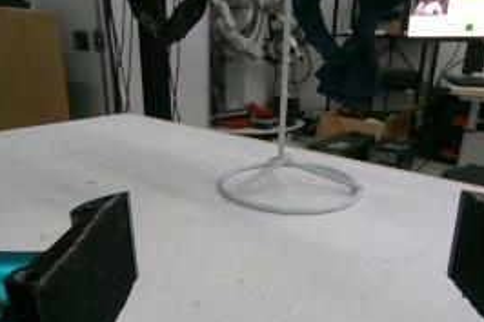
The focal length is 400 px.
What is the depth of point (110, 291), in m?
0.086
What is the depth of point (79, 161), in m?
0.456
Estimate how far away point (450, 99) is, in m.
2.519
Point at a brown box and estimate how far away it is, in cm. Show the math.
Pixel: (381, 122)
Edge pixels: (316, 127), (411, 120)
Apparent span = sqrt((411 - 316)**2 + (127 - 120)**2) = 95 px
Real span ~ 62.6 cm
Distance = focal length * real span / apparent span = 400 * 62.6 / 95 = 263.6 cm
